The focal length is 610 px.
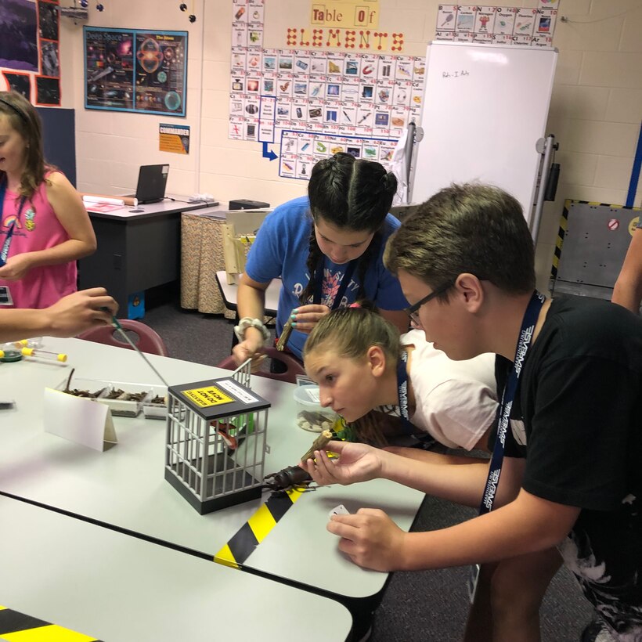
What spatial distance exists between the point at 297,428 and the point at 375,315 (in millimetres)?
346

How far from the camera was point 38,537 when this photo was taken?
100 centimetres

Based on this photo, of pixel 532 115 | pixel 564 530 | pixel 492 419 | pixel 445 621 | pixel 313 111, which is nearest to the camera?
pixel 564 530

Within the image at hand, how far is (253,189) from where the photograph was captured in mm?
4785

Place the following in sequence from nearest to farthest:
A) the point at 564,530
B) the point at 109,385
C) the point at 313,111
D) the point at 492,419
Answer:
the point at 564,530 < the point at 492,419 < the point at 109,385 < the point at 313,111

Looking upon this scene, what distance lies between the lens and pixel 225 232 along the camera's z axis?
139 inches

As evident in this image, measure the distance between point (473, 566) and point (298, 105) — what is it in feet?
13.0

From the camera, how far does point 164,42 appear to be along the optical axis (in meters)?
4.76

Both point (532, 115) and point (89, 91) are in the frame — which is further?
point (89, 91)

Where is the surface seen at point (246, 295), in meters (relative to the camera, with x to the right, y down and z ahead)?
(-0.25, -0.08, 2.01)

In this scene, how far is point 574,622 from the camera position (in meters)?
1.91

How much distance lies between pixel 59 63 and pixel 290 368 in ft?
14.2

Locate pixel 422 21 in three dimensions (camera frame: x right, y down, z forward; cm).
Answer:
(68, -200, 406)

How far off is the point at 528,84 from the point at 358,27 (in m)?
1.32

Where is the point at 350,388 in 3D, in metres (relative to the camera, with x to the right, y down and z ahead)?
(0.07, 0.16, 1.42)

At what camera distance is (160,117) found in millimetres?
4918

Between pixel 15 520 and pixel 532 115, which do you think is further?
pixel 532 115

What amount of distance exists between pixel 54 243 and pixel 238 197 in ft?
8.94

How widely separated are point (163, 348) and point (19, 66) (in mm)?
3757

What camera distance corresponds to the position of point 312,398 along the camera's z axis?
1.58 metres

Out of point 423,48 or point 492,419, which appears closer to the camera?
point 492,419

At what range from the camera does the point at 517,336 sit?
96cm

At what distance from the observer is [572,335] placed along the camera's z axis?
824mm
